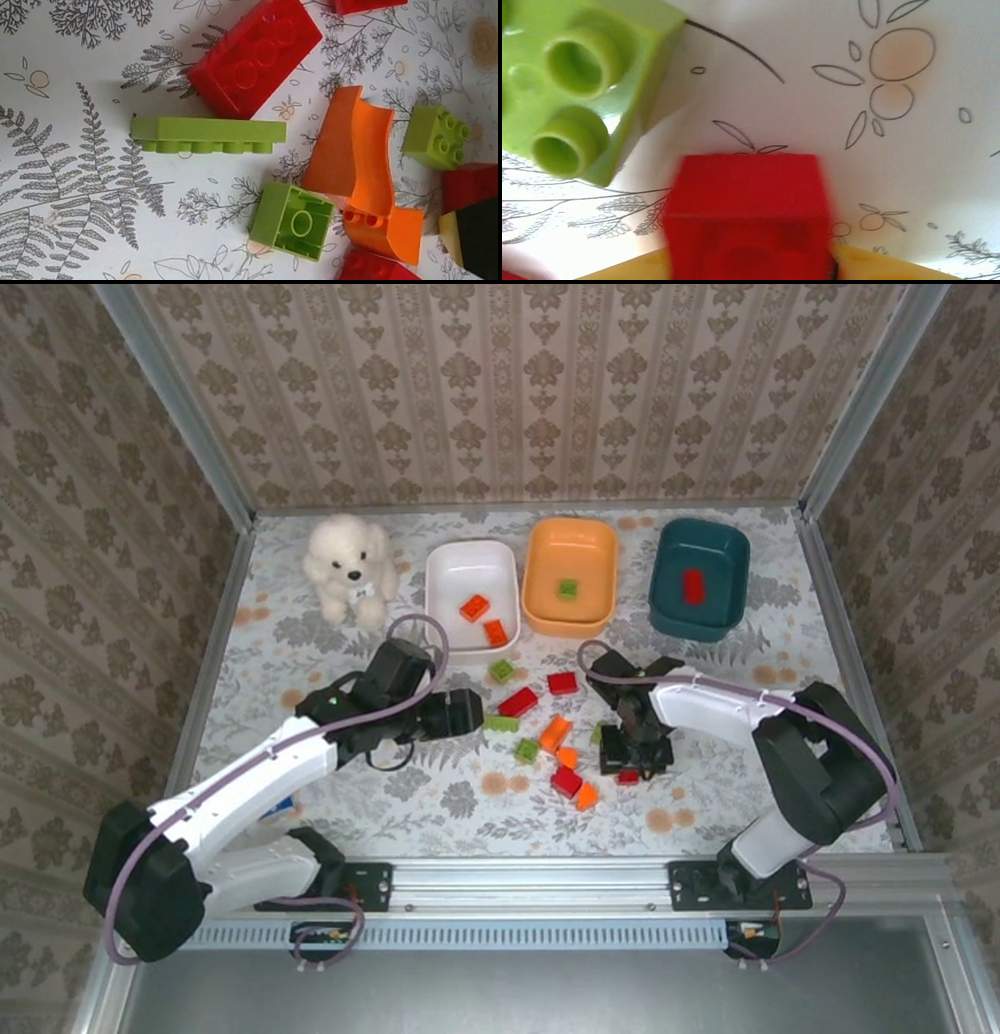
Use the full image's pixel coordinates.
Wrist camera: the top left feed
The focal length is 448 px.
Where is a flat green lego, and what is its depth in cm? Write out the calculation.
Location: (207, 134)
Endpoints: (130, 135), (285, 135)
Apparent size = 285 - 130 = 155 px
Real size ≈ 6.9 cm
Distance from the camera = focal length * real size / apparent size = 448 * 6.9 / 155 = 19.9 cm
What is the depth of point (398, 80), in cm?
28.3
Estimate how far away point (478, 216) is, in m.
0.257
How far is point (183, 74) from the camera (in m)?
0.213
